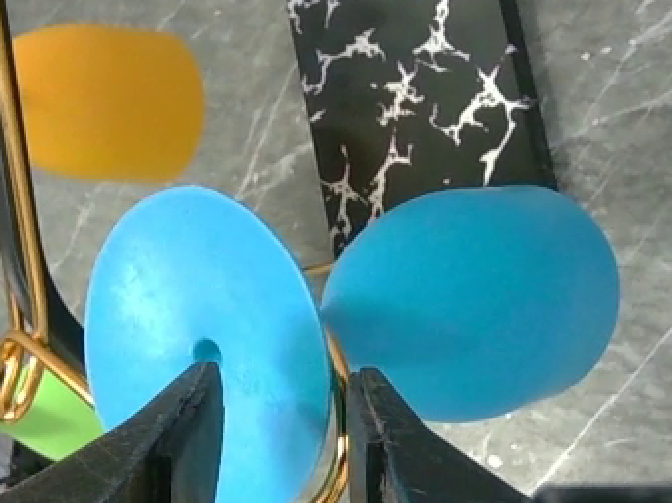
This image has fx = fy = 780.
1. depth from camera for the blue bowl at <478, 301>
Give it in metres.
The picture puts the blue bowl at <478, 301> at a depth of 0.215 m.
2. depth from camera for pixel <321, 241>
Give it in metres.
The picture puts pixel <321, 241> at a depth of 0.513 m.
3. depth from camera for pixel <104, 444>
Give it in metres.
The picture puts pixel <104, 444> at a depth of 0.102 m.
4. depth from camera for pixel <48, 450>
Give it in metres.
The picture puts pixel <48, 450> at a depth of 0.341 m.
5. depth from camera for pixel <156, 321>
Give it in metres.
The picture puts pixel <156, 321> at a depth of 0.175 m.
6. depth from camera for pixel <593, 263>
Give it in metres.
The picture puts pixel <593, 263> at a depth of 0.247 m.
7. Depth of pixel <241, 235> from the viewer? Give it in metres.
The distance from the camera to pixel <241, 235> is 0.159 m.
